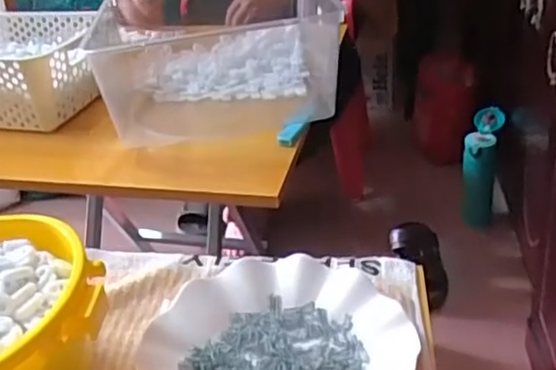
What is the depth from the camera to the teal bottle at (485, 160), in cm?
140.6
